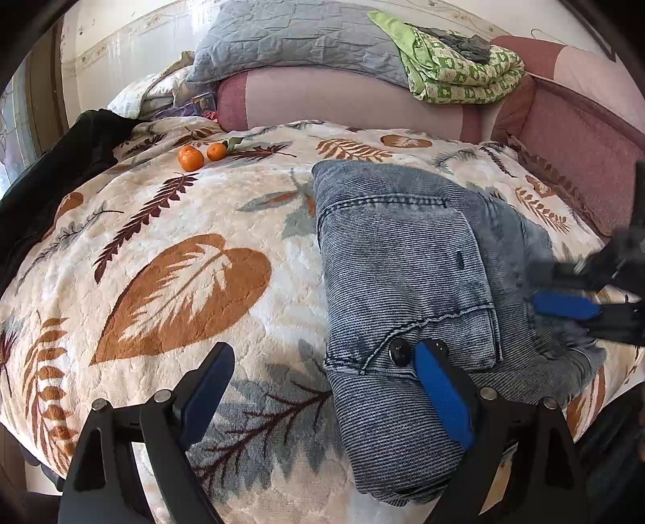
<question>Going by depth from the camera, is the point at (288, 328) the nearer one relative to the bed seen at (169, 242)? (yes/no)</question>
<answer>Yes.</answer>
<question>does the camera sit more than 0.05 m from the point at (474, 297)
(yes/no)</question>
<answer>Yes.</answer>
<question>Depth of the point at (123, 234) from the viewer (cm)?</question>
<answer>21.1 cm or so.</answer>
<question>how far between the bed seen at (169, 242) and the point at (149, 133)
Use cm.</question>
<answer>Somewhere around 56.0 cm.</answer>
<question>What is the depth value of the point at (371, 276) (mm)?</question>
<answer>Looks like 126 mm.</answer>
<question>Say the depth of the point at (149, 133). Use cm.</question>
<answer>The depth is 47.4 cm.</answer>
